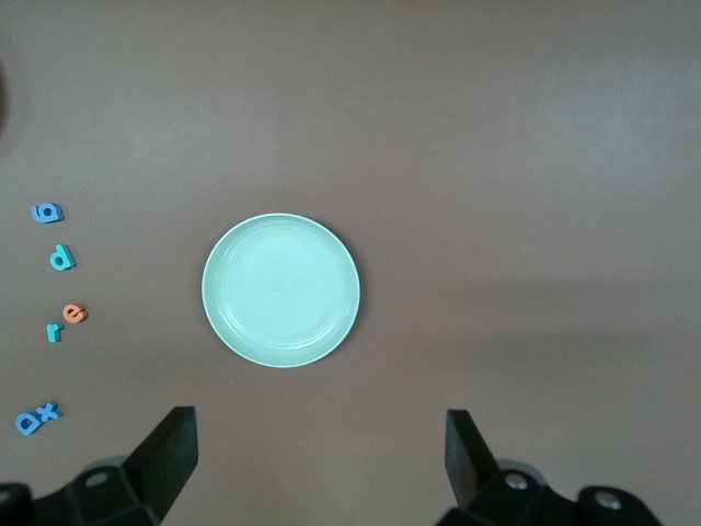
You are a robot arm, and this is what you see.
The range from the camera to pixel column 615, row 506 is 3.6 inches.
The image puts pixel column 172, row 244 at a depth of 21.7 inches.
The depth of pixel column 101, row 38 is 20.2 inches.
